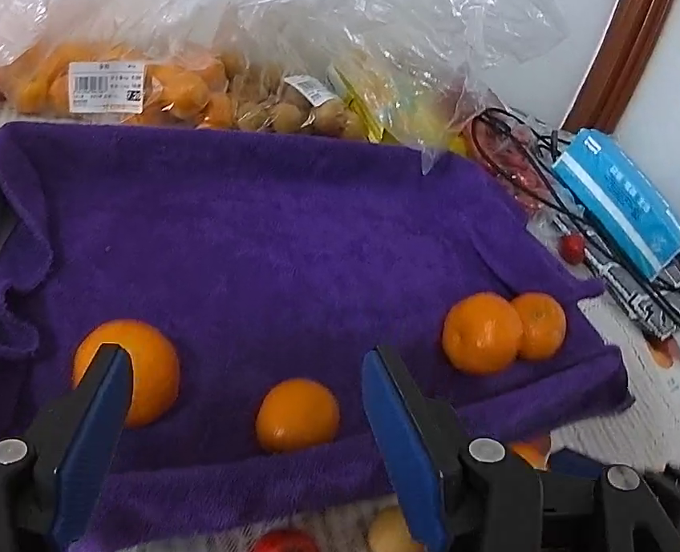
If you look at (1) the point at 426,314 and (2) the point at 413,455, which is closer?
(2) the point at 413,455

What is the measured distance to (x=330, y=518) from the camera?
186 mm

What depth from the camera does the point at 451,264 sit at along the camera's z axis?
33.1 cm

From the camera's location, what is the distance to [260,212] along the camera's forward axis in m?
0.29

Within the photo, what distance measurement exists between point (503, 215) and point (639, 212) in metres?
0.18

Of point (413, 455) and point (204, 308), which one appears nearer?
point (413, 455)

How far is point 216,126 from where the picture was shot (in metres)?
0.33

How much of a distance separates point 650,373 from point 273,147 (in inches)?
13.37

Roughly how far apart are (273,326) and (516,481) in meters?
0.18

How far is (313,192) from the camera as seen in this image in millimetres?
330

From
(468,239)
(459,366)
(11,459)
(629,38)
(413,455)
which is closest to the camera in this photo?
(11,459)

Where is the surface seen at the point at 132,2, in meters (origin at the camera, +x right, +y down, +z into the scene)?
(-0.120, -0.166, 0.244)

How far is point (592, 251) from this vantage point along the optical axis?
40.7 centimetres

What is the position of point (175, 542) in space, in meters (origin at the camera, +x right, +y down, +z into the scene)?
(-0.055, 0.100, 0.155)

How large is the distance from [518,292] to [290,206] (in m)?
0.16

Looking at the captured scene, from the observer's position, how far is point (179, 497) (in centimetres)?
13.8

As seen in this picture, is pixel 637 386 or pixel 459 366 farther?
pixel 637 386

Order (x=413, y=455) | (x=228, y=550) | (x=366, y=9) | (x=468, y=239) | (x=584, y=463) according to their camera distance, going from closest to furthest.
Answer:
(x=413, y=455) → (x=228, y=550) → (x=584, y=463) → (x=366, y=9) → (x=468, y=239)

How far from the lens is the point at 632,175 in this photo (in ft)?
1.38

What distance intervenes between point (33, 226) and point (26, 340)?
0.207 ft

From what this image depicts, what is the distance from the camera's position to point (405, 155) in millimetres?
352

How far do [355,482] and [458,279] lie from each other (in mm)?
178

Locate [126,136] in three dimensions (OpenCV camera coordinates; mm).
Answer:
(-121, -79, 254)
